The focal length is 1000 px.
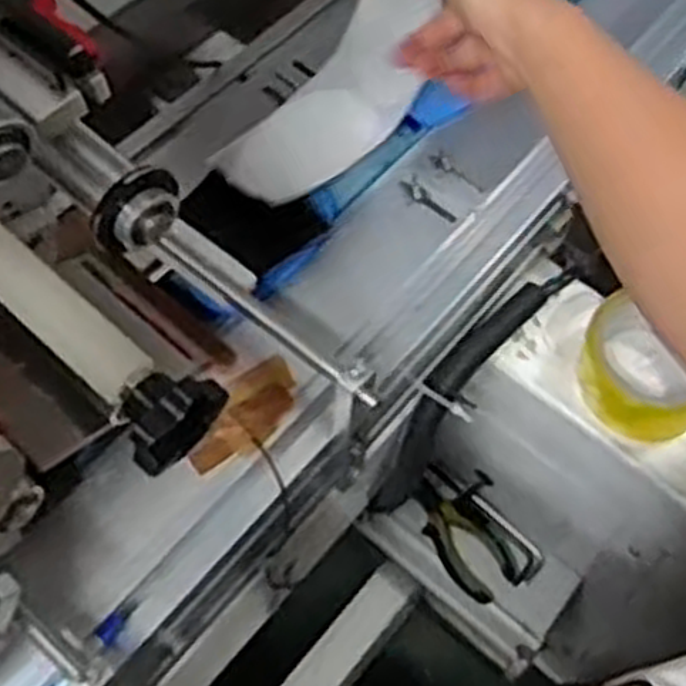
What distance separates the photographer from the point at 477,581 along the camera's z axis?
923 mm

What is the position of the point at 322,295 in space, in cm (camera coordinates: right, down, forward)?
(-1.2, -3.2, 64.7)

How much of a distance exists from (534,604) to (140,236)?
0.601 meters

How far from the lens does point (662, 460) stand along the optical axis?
0.673m

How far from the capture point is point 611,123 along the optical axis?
0.433 meters

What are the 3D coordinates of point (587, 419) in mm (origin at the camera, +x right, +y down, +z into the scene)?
(171, 53, 699)

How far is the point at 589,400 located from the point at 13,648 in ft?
1.227

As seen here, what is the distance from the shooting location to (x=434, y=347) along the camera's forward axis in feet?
2.233

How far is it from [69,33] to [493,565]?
64.4 centimetres

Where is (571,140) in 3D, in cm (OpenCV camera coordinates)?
(10.6, -9.4, 45.2)

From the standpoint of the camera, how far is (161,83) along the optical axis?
0.864 meters

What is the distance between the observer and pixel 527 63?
469mm

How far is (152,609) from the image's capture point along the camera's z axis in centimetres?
58.3

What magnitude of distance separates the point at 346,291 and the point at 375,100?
0.128m

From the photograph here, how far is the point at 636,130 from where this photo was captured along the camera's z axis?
1.397 ft

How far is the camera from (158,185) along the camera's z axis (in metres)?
0.454

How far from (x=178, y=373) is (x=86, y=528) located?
0.096 m
